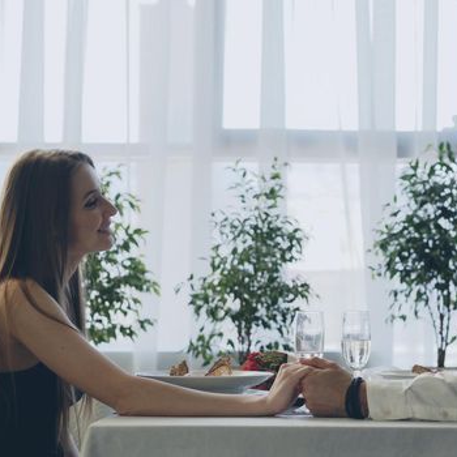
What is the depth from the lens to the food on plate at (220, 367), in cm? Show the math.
Edges: (205, 373), (232, 373)
True size parallel to the image plane ~ 4.8 cm
Size in pixels = 232 - 205 = 27 px
Focal length ~ 1010 px
Distance = focal length * true size / size in pixels = 1010 * 4.8 / 27 = 179.6 cm
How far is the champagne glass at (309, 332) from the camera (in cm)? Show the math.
Edges: (309, 311), (309, 357)
True size parallel to the image plane ~ 9.3 cm
Size in pixels = 357 - 311 = 46 px
Distance = focal length * true size / size in pixels = 1010 * 9.3 / 46 = 204.2 cm
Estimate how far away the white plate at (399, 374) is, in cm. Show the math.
Edges: (376, 374), (416, 374)
True size parallel to the image plane ~ 7.7 cm
Size in pixels = 416 - 376 = 40 px
Distance = focal length * true size / size in pixels = 1010 * 7.7 / 40 = 194.4 cm
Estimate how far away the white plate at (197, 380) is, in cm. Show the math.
Edges: (137, 374), (273, 374)
True size parallel to the image plane ~ 23.7 cm
Size in pixels = 273 - 137 = 136 px
Distance = focal length * true size / size in pixels = 1010 * 23.7 / 136 = 176.0 cm
